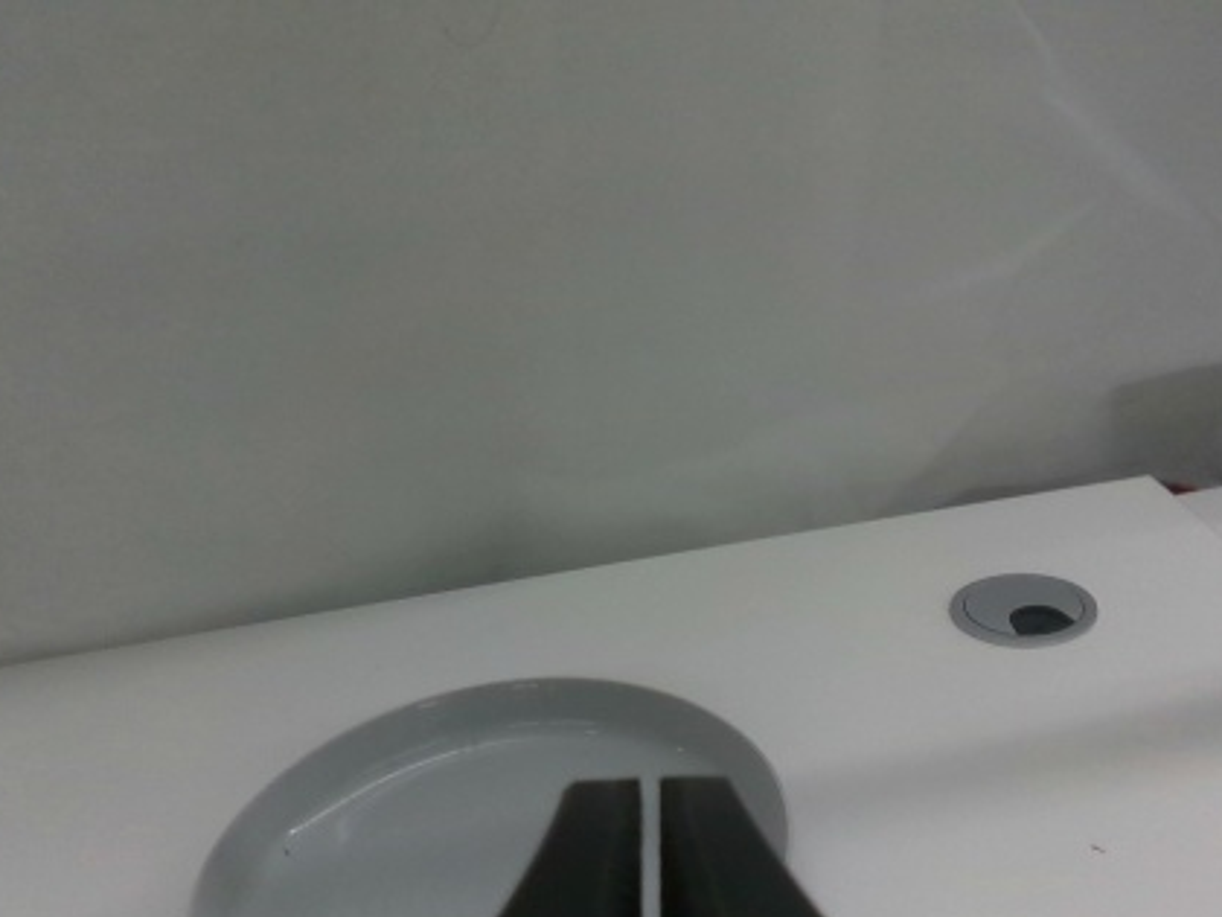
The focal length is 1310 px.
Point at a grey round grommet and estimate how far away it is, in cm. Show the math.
Pixel: (1011, 609)
Edges: (952, 609), (1095, 609)
Size in pixels = 1095 - 952 = 143 px
Physical size ≈ 5.5 cm
Depth = focal length * physical size / size in pixels = 1310 * 5.5 / 143 = 50.4 cm
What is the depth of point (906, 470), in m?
0.656
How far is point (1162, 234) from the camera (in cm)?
63.0
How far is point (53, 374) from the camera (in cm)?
56.0
